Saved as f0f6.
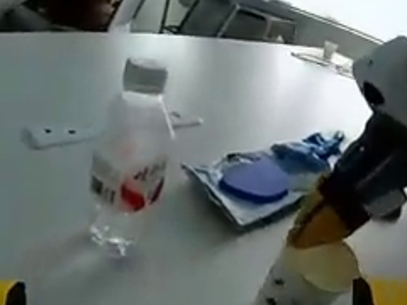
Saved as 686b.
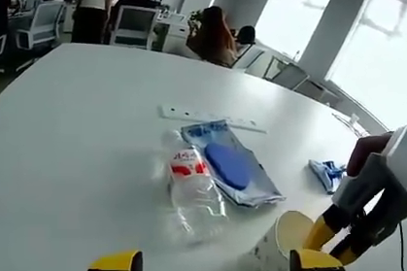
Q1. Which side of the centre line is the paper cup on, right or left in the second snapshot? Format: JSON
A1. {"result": "right"}

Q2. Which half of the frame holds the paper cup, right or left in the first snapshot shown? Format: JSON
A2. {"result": "right"}

